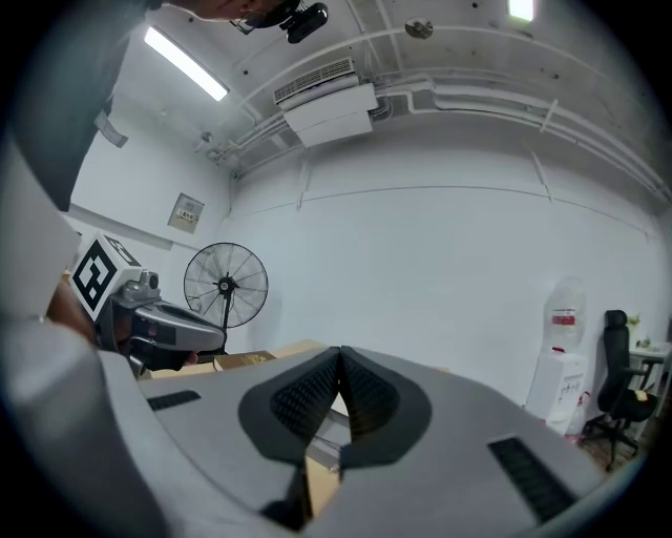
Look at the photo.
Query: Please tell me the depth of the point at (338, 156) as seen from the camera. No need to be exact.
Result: 1.7 m
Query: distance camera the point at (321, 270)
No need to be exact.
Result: 1.4 m
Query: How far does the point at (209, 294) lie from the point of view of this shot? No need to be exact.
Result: 1.2 m
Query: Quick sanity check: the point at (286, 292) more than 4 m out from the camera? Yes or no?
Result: No
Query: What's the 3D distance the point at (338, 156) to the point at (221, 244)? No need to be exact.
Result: 1.7 m
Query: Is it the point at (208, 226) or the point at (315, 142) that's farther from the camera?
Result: The point at (208, 226)
